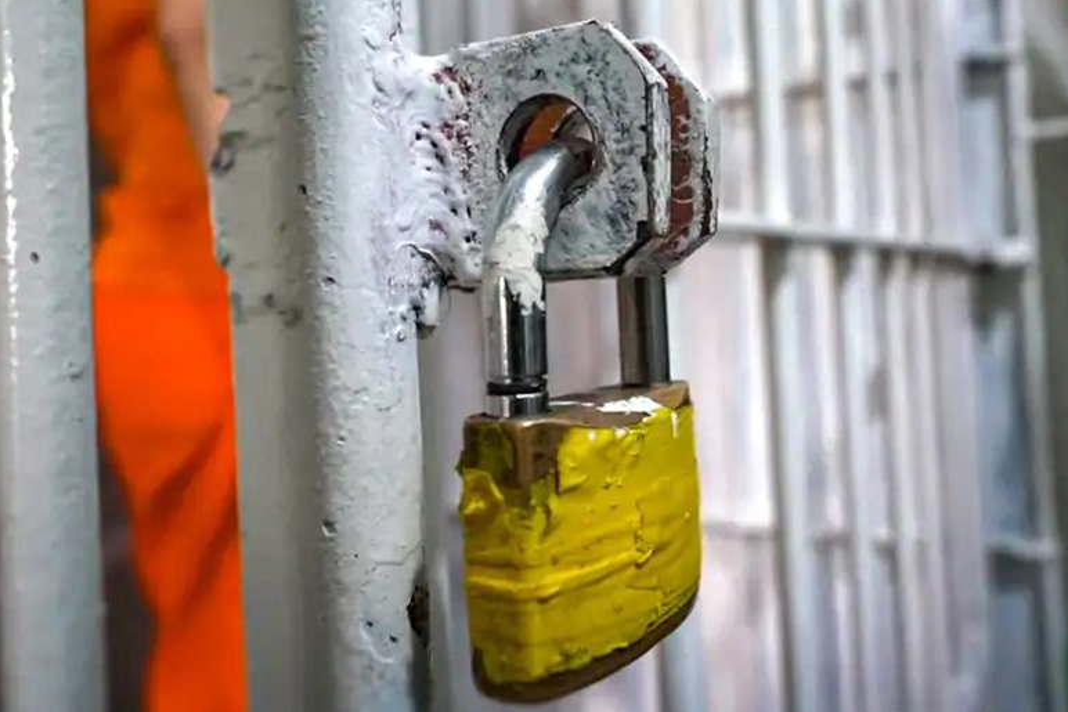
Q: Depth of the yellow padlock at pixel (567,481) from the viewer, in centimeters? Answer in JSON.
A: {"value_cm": 16.5}
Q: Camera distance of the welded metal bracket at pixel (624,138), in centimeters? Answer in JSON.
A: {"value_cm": 17.8}
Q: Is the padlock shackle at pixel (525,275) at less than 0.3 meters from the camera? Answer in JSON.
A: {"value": true}
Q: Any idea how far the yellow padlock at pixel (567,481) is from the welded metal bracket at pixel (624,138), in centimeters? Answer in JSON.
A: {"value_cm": 5.4}
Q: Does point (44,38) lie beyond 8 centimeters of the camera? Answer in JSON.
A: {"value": true}
